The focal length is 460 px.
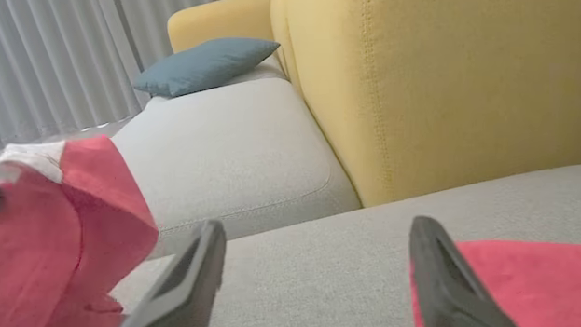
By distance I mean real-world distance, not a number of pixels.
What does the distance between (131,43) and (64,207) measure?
372.1cm

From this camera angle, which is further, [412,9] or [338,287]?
[412,9]

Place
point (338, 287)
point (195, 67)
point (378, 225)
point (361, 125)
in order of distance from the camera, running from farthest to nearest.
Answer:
point (195, 67) → point (361, 125) → point (378, 225) → point (338, 287)

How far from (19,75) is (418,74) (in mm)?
3869

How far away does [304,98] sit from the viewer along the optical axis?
1.41 metres

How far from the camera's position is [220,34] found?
2843mm

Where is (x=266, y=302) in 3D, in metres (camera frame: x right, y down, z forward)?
(-0.018, 0.101, 0.327)

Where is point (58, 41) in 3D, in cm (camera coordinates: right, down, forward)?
(-175.1, -91.7, 360.1)

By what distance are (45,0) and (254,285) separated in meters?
3.84

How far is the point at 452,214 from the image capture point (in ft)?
1.33

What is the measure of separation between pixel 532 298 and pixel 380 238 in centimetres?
18.4

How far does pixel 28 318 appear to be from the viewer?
8.50 inches

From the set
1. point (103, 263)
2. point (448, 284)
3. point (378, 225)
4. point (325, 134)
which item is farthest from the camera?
point (325, 134)

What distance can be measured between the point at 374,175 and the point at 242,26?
2383 millimetres

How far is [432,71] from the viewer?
52.9 cm

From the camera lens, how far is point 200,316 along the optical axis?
0.287 ft

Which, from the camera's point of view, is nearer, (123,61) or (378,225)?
(378,225)

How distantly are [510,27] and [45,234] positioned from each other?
19.85 inches

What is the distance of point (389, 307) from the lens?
0.29 m

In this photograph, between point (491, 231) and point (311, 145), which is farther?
point (311, 145)

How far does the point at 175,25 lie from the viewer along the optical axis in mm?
2890

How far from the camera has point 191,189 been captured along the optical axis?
2.254ft

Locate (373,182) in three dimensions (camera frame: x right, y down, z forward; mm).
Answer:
(114, 26, 627)
